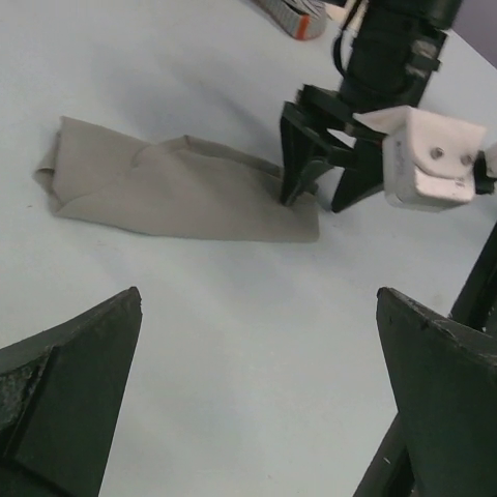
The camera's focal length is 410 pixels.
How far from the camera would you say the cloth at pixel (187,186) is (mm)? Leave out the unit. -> 337
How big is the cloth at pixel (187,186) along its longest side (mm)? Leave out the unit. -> 230
